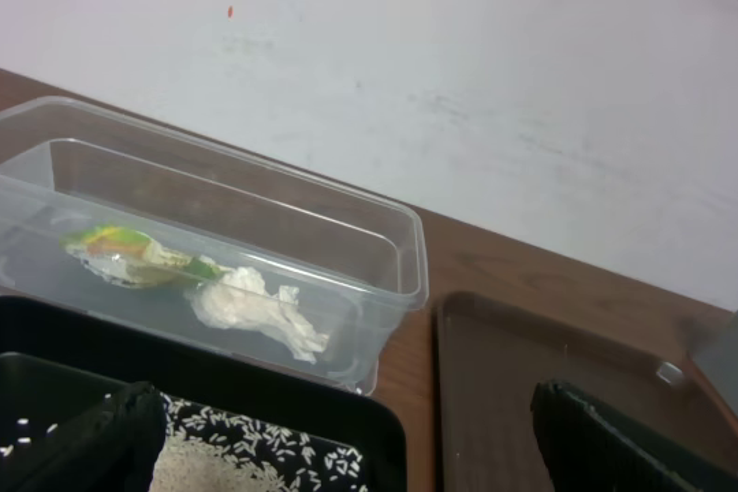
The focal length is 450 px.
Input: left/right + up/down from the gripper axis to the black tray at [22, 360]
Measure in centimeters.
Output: left: 20.0, then down: 11.1
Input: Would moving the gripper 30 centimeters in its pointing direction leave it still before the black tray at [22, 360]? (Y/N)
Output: N
